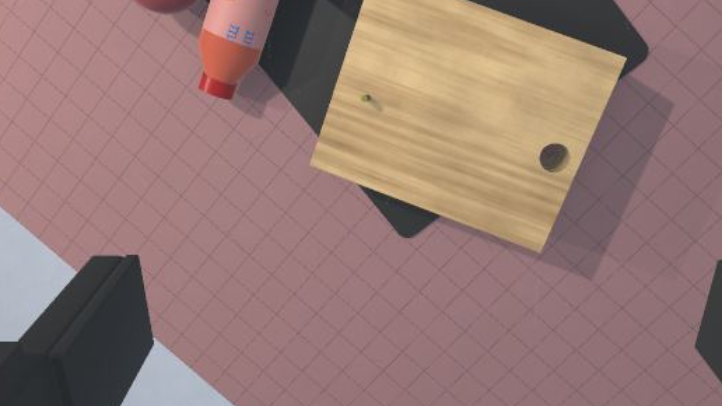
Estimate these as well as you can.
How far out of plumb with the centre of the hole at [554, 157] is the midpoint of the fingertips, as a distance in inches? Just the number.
3.0
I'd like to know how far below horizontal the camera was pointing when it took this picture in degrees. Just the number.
74
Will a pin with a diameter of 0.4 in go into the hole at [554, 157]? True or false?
true
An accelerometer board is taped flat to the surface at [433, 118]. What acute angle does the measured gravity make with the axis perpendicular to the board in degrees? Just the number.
0
